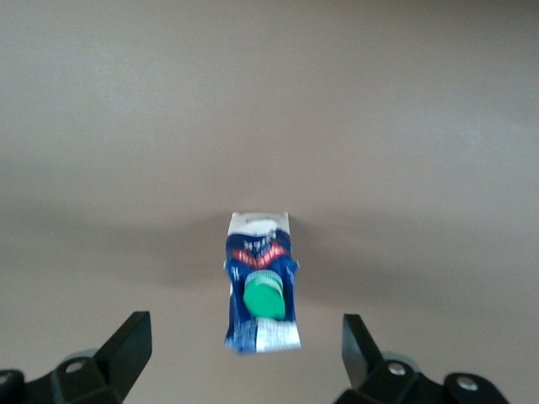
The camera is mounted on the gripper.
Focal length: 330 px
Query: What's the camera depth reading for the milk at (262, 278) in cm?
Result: 25.5
